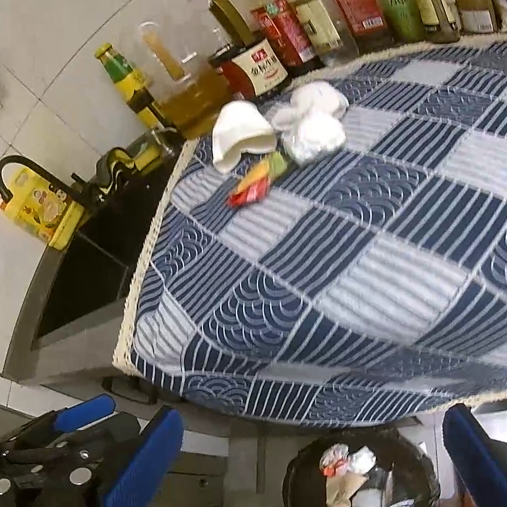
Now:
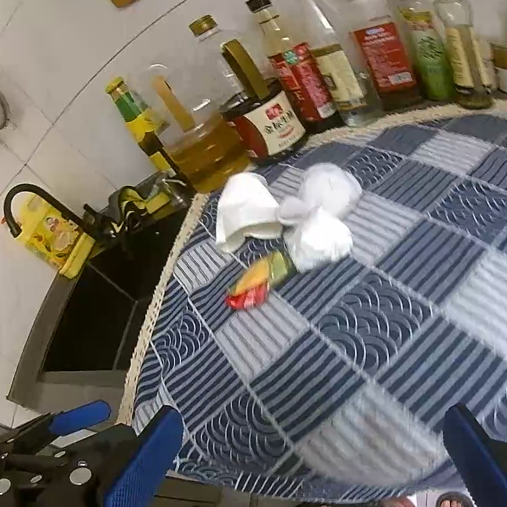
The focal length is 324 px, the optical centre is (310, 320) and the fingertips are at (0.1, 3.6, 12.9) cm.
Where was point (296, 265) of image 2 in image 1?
[295, 157]
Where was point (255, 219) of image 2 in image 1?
[251, 133]
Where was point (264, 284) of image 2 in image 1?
[265, 177]
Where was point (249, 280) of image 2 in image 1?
[250, 178]
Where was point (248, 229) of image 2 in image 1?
[244, 143]
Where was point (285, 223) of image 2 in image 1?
[281, 129]
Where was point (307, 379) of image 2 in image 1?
[317, 243]
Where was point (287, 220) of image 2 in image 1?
[282, 126]
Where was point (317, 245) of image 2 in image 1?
[313, 136]
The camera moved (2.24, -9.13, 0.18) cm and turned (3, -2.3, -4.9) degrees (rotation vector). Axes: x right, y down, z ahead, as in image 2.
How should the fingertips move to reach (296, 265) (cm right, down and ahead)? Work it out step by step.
Same point in image 1: (295, 157)
Lens distortion: too large to triangulate
Depth by eye ≈ 28.1 cm
Right of the camera = (x - centre x) × depth / focal length = (296 - 310) × 28.1 / 324 = -1.2 cm
Down from the camera = (y - centre y) × depth / focal length = (265 - 320) × 28.1 / 324 = -4.8 cm
Offset = (right, down, depth) - fingertips = (-1.2, -4.8, 28.1) - (0.1, 3.6, 12.9) = (-1.3, -8.4, 15.2) cm
Would the fingertips close on that exact spot? no
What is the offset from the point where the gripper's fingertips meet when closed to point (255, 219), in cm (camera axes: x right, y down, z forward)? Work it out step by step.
Same point in image 1: (251, 133)
Lens distortion: too large to triangulate
Depth by eye ≈ 33.2 cm
Right of the camera ≈ -5.8 cm
Down from the camera ≈ -10.9 cm
Offset = (right, down, depth) - fingertips = (-5.8, -10.9, 33.2) - (0.1, 3.6, 12.9) = (-5.9, -14.5, 20.3) cm
Would the fingertips close on that exact spot? no
